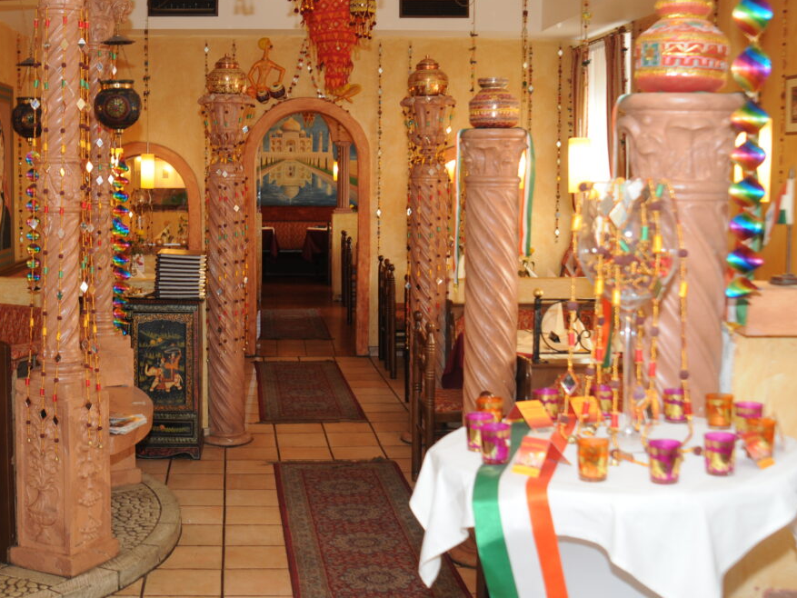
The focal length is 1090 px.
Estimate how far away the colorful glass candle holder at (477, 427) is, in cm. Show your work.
Edges: (478, 410), (478, 452)
Physical size ≈ 8.2 cm
Size in the image = 452 - 410 = 42 px
Depth = focal length * physical size / size in the image = 1090 * 8.2 / 42 = 212.8 cm
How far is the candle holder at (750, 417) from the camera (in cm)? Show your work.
Edges: (742, 401), (742, 434)
Physical size ≈ 7.1 cm
Size in the image = 434 - 401 = 33 px
Depth = focal length * physical size / size in the image = 1090 * 7.1 / 33 = 234.5 cm
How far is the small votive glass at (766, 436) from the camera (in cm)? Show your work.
Edges: (770, 417), (770, 454)
Physical size ≈ 7.1 cm
Size in the image = 454 - 417 = 37 px
Depth = focal length * physical size / size in the image = 1090 * 7.1 / 37 = 209.2 cm
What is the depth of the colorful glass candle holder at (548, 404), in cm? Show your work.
Edges: (533, 390), (557, 418)
Physical size ≈ 8.1 cm
Size in the image = sqrt((557 - 533)^2 + (418 - 390)^2) = 37 px
Depth = focal length * physical size / size in the image = 1090 * 8.1 / 37 = 238.6 cm
